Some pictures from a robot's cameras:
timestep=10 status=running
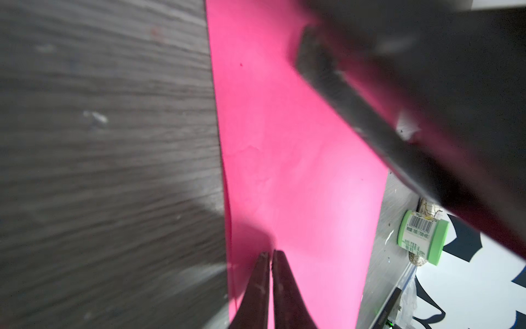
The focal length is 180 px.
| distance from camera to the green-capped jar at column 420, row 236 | 290 mm |
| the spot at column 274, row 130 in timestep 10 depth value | 79 mm |
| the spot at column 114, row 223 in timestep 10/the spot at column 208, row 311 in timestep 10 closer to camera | the spot at column 114, row 223 in timestep 10 |
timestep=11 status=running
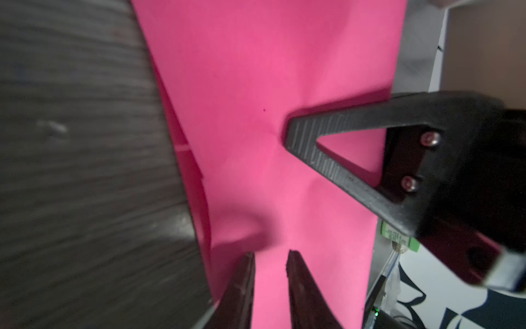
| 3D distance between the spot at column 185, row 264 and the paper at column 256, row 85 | 71 mm |
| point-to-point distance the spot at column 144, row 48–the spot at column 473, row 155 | 121 mm |
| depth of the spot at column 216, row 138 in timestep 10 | 66 mm |
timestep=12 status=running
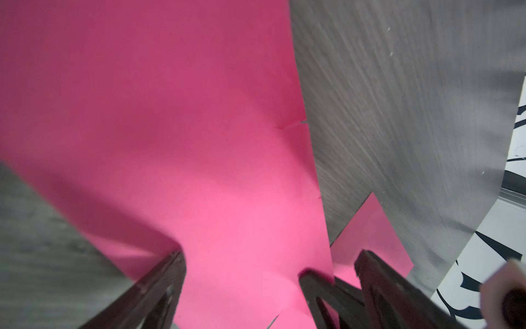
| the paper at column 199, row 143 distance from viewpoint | 80 mm |
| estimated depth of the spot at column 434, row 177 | 243 mm |
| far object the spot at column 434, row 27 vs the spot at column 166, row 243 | the spot at column 434, row 27 |
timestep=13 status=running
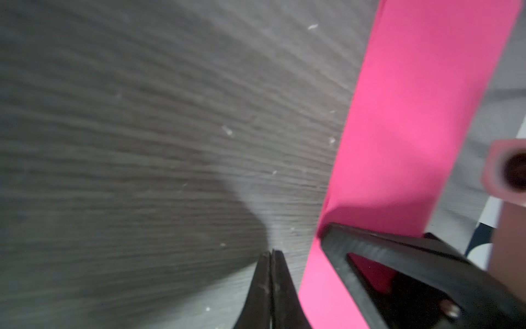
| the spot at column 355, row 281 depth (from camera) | 105 mm |
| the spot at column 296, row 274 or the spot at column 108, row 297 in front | the spot at column 108, row 297 |
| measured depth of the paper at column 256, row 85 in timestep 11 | 70 mm |
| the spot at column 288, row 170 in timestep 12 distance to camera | 108 mm |
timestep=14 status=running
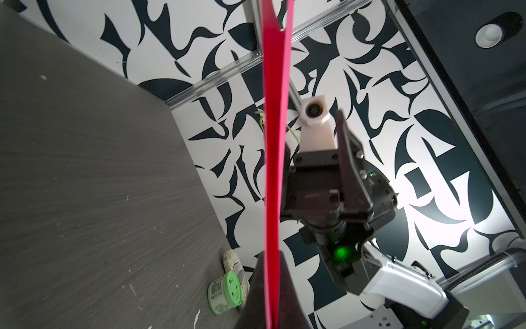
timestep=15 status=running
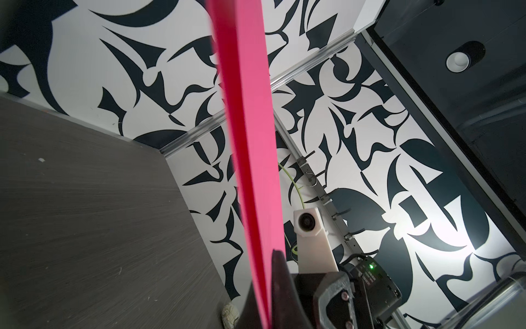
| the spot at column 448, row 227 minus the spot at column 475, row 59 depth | -741 mm |
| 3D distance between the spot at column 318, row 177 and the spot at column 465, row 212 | 545 mm |
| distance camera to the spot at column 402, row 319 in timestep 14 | 345 mm |
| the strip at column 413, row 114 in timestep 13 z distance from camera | 110 mm |
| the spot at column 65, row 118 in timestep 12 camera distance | 58 mm |
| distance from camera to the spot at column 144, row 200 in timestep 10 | 55 mm |
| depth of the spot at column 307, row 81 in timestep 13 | 85 mm |
